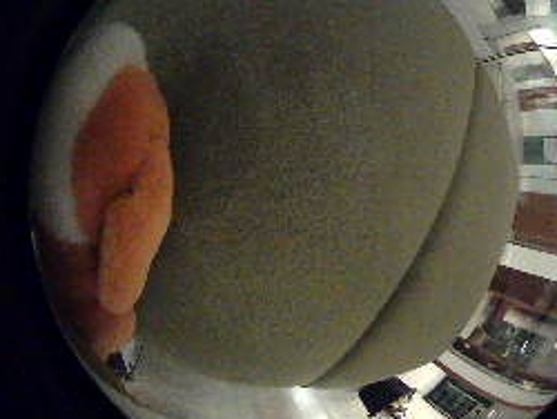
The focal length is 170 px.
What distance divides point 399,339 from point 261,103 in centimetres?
30.2

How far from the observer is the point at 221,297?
4.15 inches

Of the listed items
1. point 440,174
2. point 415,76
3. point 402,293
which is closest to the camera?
point 415,76

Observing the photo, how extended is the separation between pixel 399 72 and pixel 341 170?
0.105 meters

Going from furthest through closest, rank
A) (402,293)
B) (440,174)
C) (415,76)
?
(402,293), (440,174), (415,76)

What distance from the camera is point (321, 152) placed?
94mm

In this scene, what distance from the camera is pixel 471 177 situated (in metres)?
0.118

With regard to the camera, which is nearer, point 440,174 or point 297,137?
point 297,137

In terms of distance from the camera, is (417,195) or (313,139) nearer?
(313,139)

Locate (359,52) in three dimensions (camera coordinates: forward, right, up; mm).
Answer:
(79, 49, 113)

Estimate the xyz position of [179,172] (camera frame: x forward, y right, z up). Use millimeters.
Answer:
(84, -52, 17)

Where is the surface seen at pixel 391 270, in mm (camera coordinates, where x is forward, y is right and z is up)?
(124, 97, -59)

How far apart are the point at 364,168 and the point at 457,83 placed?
0.207 metres

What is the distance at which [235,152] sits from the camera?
8.7 cm

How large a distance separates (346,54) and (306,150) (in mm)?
76

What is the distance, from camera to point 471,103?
99mm

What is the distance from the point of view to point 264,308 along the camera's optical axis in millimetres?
113

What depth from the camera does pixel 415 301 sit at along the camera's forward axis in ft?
0.464

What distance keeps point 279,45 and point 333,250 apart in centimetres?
13.5

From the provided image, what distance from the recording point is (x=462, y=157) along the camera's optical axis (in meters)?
0.112

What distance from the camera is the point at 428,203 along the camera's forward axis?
11.6 cm

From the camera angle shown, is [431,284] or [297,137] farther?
[431,284]

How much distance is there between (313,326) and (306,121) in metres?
0.154
